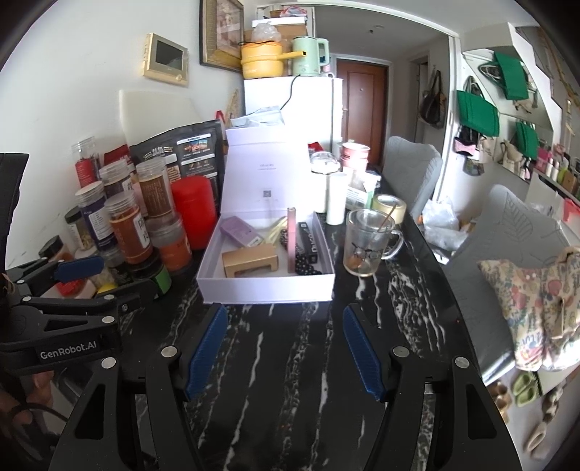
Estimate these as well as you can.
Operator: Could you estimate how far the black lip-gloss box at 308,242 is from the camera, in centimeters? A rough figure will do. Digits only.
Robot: 46
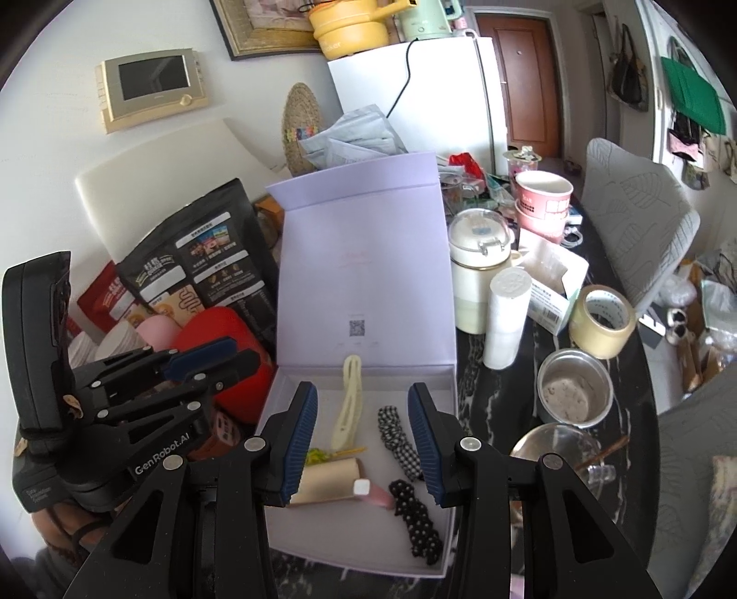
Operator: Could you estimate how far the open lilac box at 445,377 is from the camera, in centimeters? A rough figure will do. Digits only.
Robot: 31
